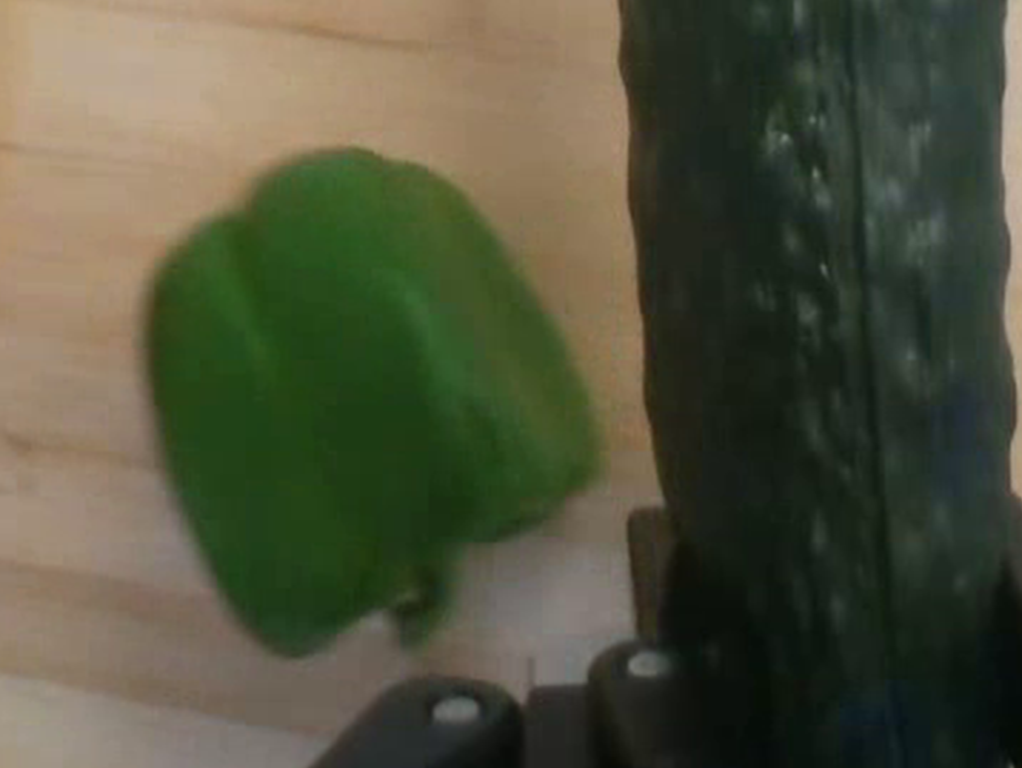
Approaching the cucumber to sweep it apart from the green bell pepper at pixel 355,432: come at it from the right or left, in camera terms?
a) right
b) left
b
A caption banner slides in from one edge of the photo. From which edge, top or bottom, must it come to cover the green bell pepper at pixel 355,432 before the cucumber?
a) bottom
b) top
a
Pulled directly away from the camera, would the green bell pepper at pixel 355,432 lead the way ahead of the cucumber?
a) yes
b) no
a
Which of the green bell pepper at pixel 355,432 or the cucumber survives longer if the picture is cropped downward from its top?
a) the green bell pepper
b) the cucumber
a
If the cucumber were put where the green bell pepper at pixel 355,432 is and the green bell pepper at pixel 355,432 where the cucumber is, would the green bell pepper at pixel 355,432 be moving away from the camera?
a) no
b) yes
a
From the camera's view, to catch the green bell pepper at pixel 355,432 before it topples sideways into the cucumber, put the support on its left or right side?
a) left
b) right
b
